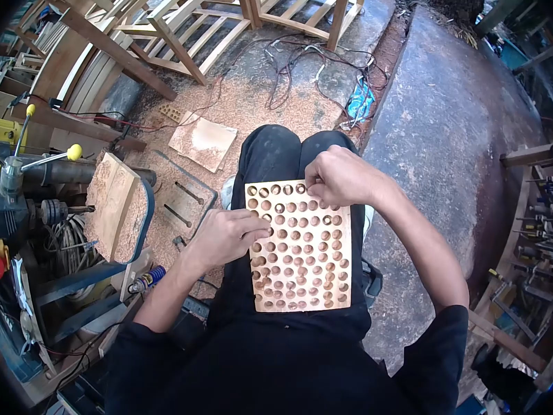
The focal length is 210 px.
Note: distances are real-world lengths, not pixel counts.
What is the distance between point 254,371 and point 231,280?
0.633 feet

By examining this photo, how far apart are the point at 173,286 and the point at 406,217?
1.123 feet

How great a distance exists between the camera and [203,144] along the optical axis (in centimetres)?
80.9

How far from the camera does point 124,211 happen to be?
41.9 cm

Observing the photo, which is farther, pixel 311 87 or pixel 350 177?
pixel 311 87

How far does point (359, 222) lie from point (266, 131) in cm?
24.3

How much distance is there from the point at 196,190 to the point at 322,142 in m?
0.609

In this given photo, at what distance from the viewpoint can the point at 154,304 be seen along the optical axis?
0.285m

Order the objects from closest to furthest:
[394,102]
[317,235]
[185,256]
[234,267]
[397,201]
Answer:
[397,201], [185,256], [317,235], [234,267], [394,102]

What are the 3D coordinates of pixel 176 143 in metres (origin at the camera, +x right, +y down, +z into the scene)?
(-0.438, -0.275, 0.822)

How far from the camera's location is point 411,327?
77.1cm

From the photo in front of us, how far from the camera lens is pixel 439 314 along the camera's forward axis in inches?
8.73

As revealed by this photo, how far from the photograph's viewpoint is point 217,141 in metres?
0.807

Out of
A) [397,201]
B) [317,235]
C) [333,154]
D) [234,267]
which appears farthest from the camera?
[234,267]

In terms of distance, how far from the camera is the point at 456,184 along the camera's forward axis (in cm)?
73.7

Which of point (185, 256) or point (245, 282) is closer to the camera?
point (185, 256)

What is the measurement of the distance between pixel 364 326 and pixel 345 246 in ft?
0.652

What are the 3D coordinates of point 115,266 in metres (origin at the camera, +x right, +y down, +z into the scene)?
(-0.641, 0.236, 0.645)

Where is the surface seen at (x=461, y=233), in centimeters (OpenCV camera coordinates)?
(87.7, 12.9, 72.2)

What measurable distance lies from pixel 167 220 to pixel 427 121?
1252 mm

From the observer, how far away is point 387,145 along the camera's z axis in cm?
77.6

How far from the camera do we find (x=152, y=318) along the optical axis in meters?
0.280

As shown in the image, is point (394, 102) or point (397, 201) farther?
point (394, 102)
